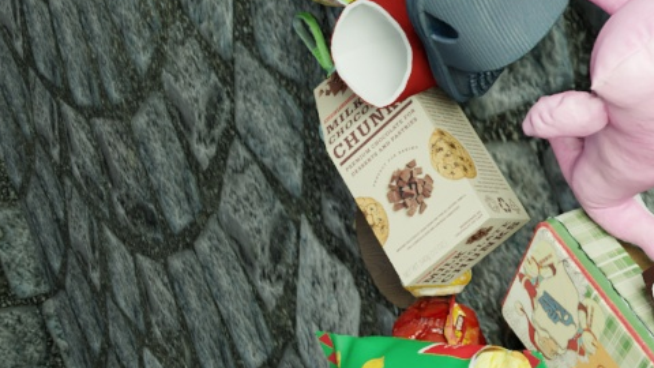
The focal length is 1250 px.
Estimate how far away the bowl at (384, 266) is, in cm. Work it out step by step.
Opposite edges: (356, 210), (414, 302)
Actual size ~ 10.4 cm
Size in the image = sqrt((414 - 356)**2 + (302 - 210)**2) = 109 px
Distance from the camera = focal length * actual size / size in the image = 1250 * 10.4 / 109 = 119.3 cm
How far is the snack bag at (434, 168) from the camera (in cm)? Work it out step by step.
Opposite edges: (335, 74), (453, 281)
Actual size ~ 19.9 cm
Size in the image = sqrt((453 - 335)**2 + (281 - 74)**2) = 238 px
Distance from the camera = focal length * actual size / size in the image = 1250 * 19.9 / 238 = 104.5 cm
